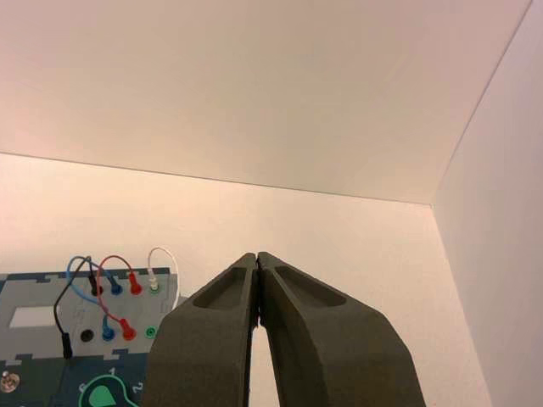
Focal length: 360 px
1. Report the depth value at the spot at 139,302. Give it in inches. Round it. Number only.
16
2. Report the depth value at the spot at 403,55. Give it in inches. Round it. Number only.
21
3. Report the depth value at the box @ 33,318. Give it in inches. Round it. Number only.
15
